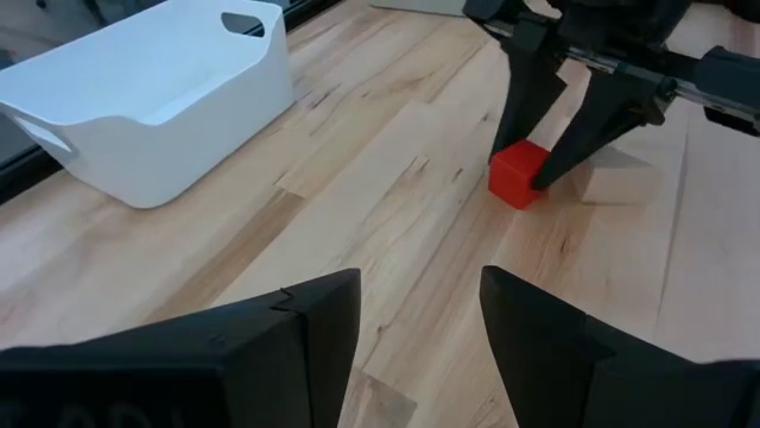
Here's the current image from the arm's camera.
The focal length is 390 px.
sideways + vertical offset from gripper axis to the red block at (518, 161)
A) left: 7.5 cm; up: 0.6 cm
B) right: 7.5 cm; up: 0.6 cm
Answer: B
sideways + vertical offset from gripper axis to the white bin at (140, 101)
A) right: 24.6 cm; down: 3.5 cm
B) left: 24.6 cm; up: 3.5 cm
C) left: 24.6 cm; down: 3.5 cm
D) right: 24.6 cm; up: 3.5 cm
Answer: B
Robot, how far forward along the gripper's axis is the red block at (518, 161) from your fingertips?
A) 10.4 cm
B) 14.8 cm
Answer: B
Say how far the tool tip is from the pale wood block at (615, 180).
A) 19.0 cm
B) 33.3 cm
Answer: A
